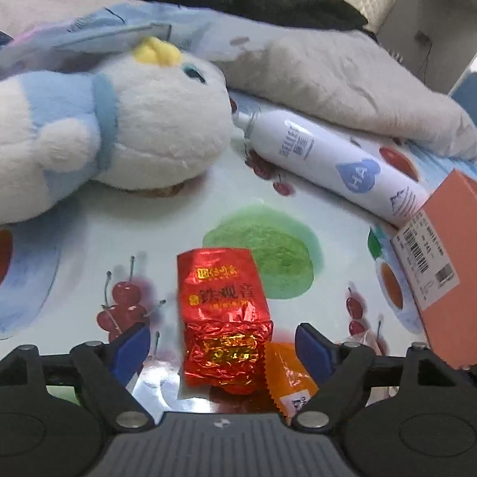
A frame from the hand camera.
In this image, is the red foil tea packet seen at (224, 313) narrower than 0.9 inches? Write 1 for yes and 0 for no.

0

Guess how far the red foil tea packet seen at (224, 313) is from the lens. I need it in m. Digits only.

0.179

